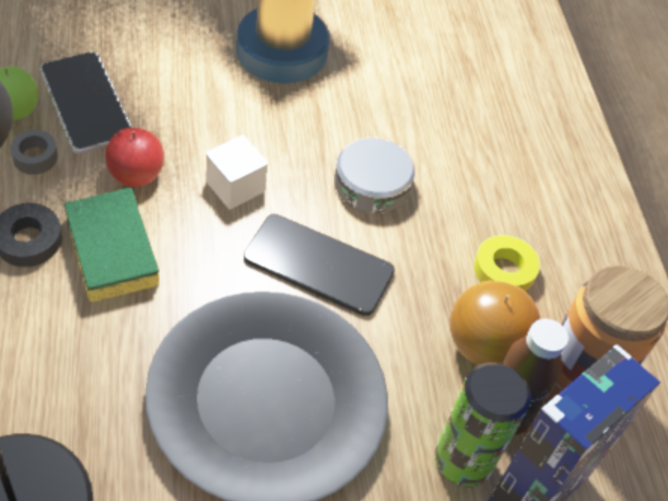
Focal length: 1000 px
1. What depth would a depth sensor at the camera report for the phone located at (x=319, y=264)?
Its depth is about 103.4 cm.
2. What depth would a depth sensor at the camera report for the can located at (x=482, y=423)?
Its depth is about 82.3 cm.
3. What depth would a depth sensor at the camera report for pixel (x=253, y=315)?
Its depth is about 98.4 cm.
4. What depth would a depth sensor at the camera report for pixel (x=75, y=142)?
Its depth is about 109.5 cm.
